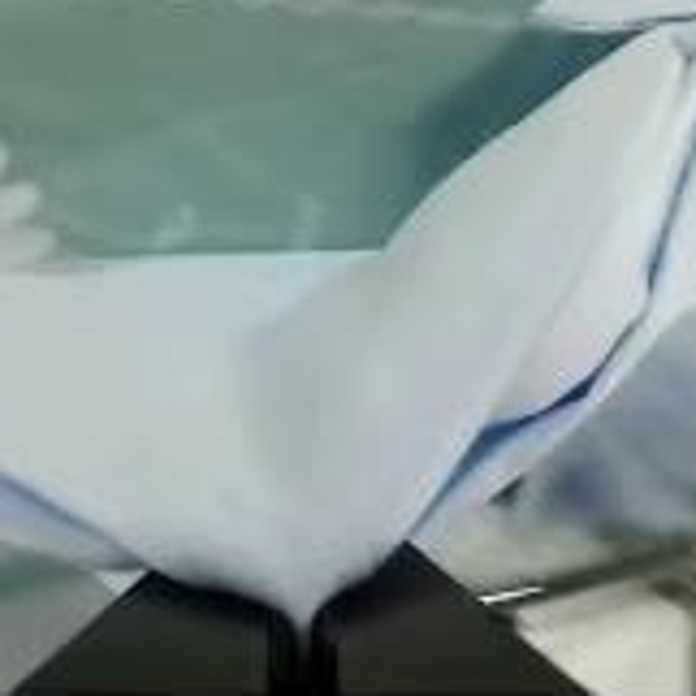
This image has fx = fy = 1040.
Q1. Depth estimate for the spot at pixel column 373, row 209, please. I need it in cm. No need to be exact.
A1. 50 cm

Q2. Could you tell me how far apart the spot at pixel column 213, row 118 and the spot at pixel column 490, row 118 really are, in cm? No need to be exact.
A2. 16 cm

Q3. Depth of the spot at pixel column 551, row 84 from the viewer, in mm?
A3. 553 mm

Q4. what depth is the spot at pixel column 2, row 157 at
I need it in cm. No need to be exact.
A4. 40 cm

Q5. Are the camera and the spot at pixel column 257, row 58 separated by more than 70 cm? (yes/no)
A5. no

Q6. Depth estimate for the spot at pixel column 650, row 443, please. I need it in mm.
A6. 622 mm

